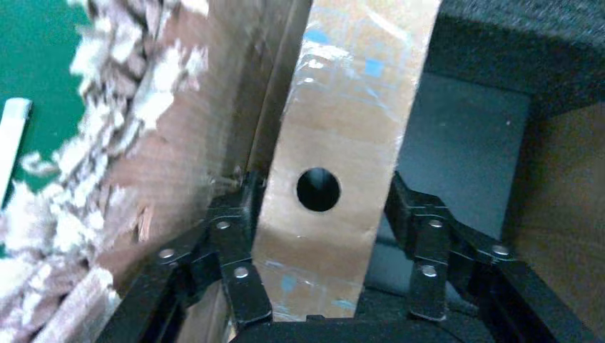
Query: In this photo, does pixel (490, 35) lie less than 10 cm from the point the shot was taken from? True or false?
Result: false
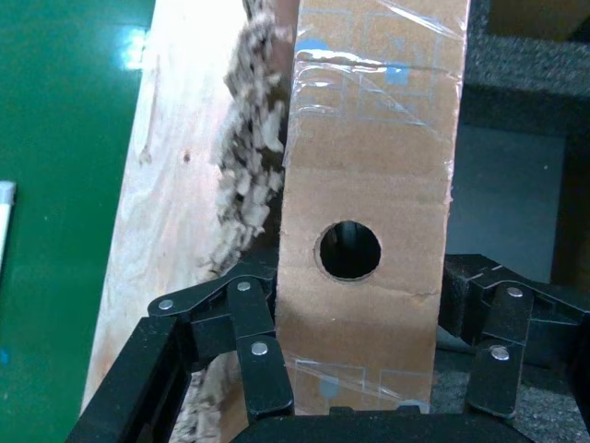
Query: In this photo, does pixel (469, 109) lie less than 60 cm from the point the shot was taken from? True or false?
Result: true
